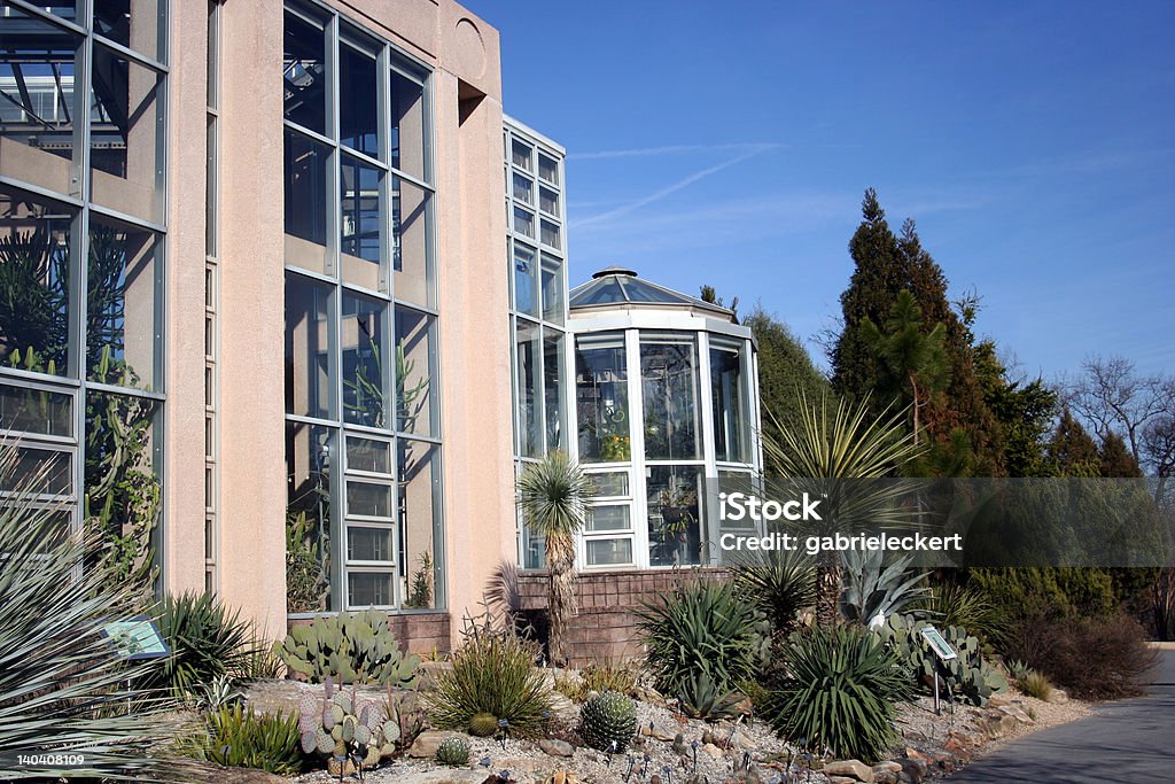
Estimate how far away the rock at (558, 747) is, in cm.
910.9
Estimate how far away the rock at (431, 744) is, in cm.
855.5
